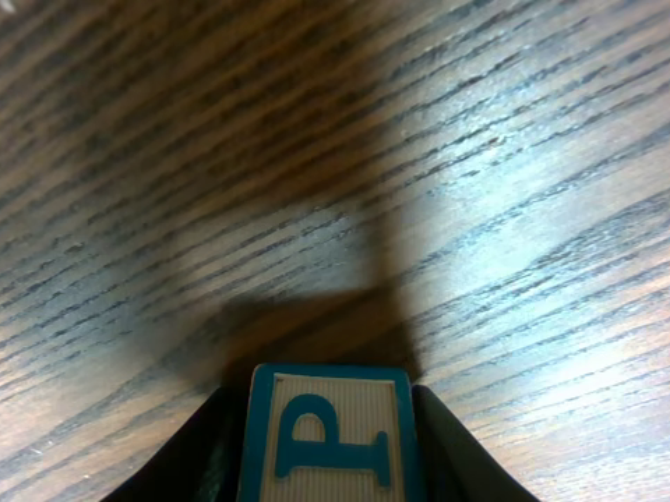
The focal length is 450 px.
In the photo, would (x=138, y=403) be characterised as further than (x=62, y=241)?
Yes

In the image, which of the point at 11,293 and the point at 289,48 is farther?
the point at 11,293

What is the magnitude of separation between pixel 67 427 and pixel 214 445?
2.08 inches

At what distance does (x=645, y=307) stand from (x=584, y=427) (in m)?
0.05

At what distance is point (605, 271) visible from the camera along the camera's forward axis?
0.07 meters

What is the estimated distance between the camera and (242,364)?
0.09 m

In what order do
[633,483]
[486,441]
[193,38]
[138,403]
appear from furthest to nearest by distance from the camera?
1. [633,483]
2. [486,441]
3. [138,403]
4. [193,38]

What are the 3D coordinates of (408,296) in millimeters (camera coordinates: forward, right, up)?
(75, 12, -7)

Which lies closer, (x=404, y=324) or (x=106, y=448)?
(x=404, y=324)

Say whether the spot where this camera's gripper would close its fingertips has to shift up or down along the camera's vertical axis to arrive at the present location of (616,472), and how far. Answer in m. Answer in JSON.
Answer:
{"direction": "down", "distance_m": 0.034}

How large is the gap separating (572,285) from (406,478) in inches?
1.66

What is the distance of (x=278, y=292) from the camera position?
72 mm

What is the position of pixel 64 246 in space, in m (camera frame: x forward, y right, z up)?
(0.062, -0.038, 0.001)

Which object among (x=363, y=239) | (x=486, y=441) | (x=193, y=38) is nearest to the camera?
(x=193, y=38)

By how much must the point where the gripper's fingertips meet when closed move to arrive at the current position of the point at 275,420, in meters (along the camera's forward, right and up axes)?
(-0.017, -0.005, 0.005)

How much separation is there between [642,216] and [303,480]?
6.5 centimetres

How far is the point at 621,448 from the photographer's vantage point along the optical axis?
0.419 ft

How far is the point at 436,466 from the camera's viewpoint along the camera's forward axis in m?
0.07

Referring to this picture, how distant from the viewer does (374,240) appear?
6.6cm

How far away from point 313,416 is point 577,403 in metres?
0.07

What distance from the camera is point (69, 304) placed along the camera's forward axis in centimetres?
7.1

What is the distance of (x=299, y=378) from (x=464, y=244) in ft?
0.13

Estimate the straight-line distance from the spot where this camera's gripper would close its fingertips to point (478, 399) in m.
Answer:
0.04

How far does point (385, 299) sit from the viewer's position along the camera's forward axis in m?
0.07

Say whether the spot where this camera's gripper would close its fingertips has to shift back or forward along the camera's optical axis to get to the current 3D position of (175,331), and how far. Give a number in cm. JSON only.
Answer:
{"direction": "back", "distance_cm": 1.8}

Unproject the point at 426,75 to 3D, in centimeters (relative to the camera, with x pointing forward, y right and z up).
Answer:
(4.9, 1.0, 1.9)

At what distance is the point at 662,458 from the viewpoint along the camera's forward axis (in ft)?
0.44
